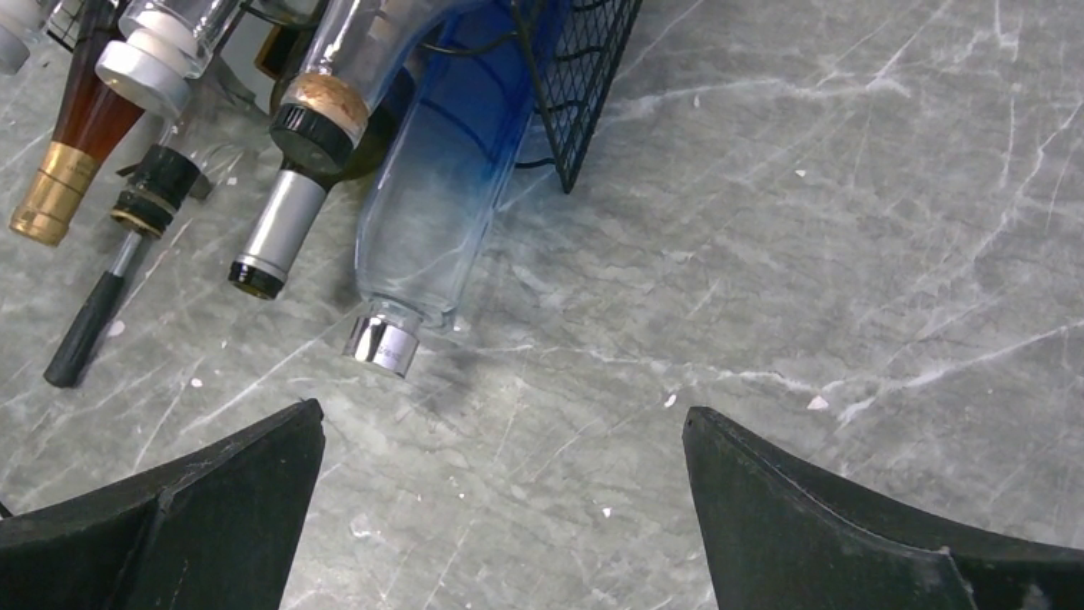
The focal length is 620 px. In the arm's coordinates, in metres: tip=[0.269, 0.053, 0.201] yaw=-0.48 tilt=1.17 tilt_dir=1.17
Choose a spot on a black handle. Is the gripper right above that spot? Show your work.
Black handle: at (63, 373)
Spot straight below the gripper: (581, 479)
Offset right in the picture ~ -0.335 m
Offset up in the picture ~ 0.069 m
Picture right, in the arm's axes = (cos(yaw), sin(yaw)) = (cos(-0.48), sin(-0.48)) = (0.887, -0.462)
Picture up, in the arm's axes = (-sin(yaw), cos(yaw)) = (0.462, 0.887)
Move = offset right * picture right + offset up * picture up = -0.335 * (0.887, -0.462) + 0.069 * (0.462, 0.887) = (-0.265, 0.216) m
Target = tip + move = (0.269, 0.053) + (-0.265, 0.216) = (0.004, 0.269) m
Distance to move = sqrt((-0.265)**2 + 0.216**2) = 0.342 m
Lined up (within 0.02 m)? 0.342 >= 0.02, so no
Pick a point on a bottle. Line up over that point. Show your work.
Bottle: at (96, 115)
Spot straight below the gripper: (581, 479)
Offset right in the picture ~ -0.307 m
Offset up in the picture ~ 0.232 m
Picture right, in the arm's axes = (cos(yaw), sin(yaw)) = (cos(-0.48), sin(-0.48)) = (0.887, -0.462)
Picture up, in the arm's axes = (-sin(yaw), cos(yaw)) = (0.462, 0.887)
Move = offset right * picture right + offset up * picture up = -0.307 * (0.887, -0.462) + 0.232 * (0.462, 0.887) = (-0.165, 0.348) m
Target = tip + move = (0.269, 0.053) + (-0.165, 0.348) = (0.104, 0.401) m
Distance to move = sqrt((-0.165)**2 + 0.348**2) = 0.385 m
Lined up before the move (within 0.02 m)? 0.385 >= 0.02, so no
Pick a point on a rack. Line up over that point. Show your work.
Rack: at (573, 82)
Spot straight below the gripper: (581, 479)
Offset right in the picture ~ 0.001 m
Offset up in the picture ~ 0.242 m
Picture right, in the arm's axes = (cos(yaw), sin(yaw)) = (cos(-0.48), sin(-0.48)) = (0.887, -0.462)
Picture up, in the arm's axes = (-sin(yaw), cos(yaw)) = (0.462, 0.887)
Move = offset right * picture right + offset up * picture up = 0.001 * (0.887, -0.462) + 0.242 * (0.462, 0.887) = (0.113, 0.214) m
Target = tip + move = (0.269, 0.053) + (0.113, 0.214) = (0.382, 0.267) m
Distance to move = sqrt(0.113**2 + 0.214**2) = 0.242 m
Lined up before the move (within 0.02 m)? 0.242 >= 0.02, so no
